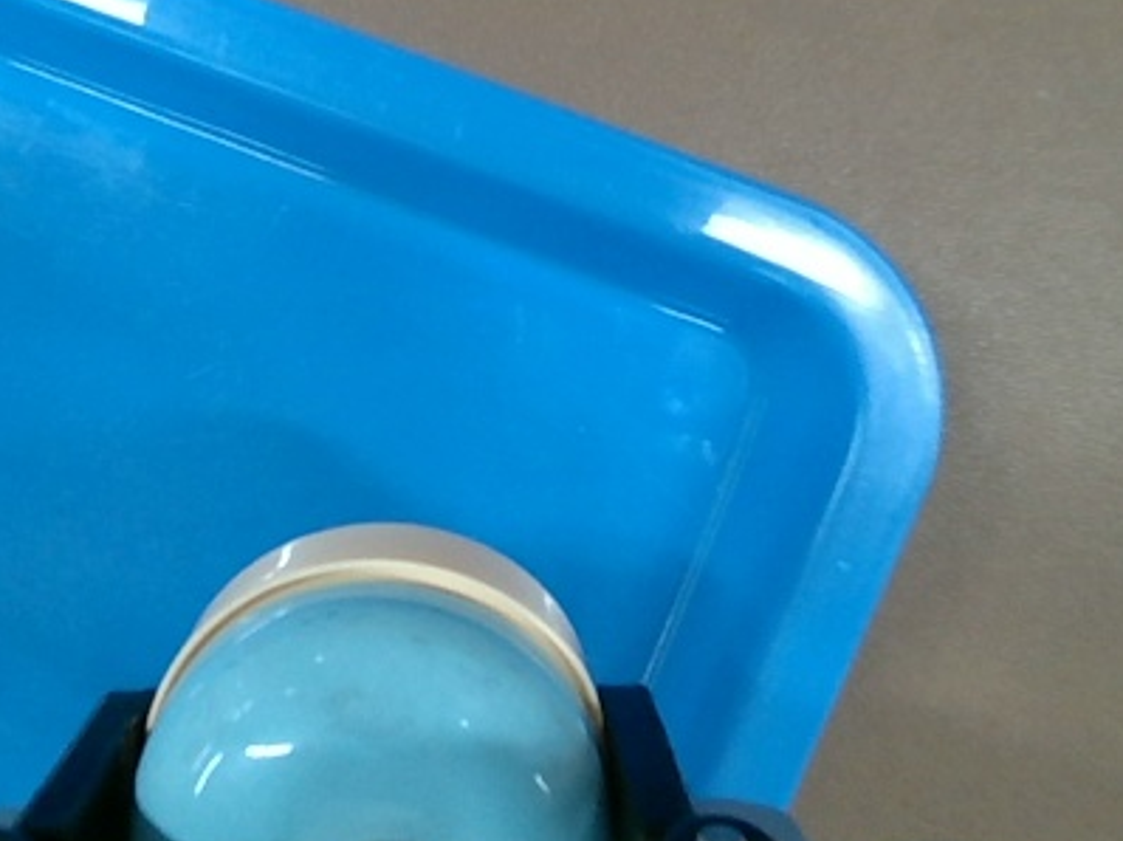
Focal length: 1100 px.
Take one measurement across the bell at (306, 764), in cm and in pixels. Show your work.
Real span ≈ 5.4 cm
Edge pixels: (139, 764), (602, 764)
Apparent span = 602 − 139 = 463 px
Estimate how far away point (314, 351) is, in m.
0.210
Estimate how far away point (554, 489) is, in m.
0.208
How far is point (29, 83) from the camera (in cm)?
21.0
